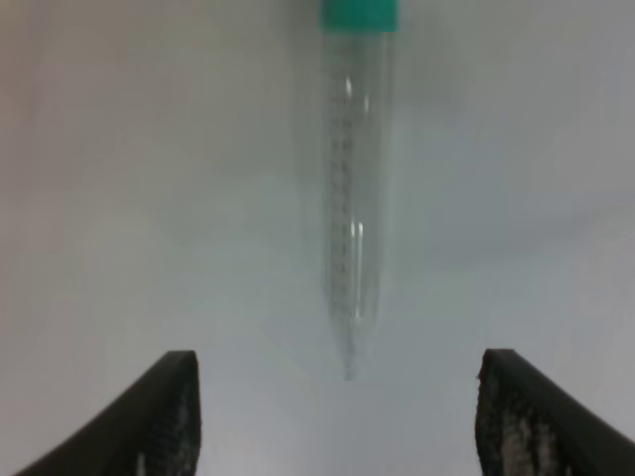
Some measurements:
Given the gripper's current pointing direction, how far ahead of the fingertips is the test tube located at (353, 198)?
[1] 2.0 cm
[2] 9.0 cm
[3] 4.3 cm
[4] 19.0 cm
2
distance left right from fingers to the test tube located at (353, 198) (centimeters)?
1.1 cm right
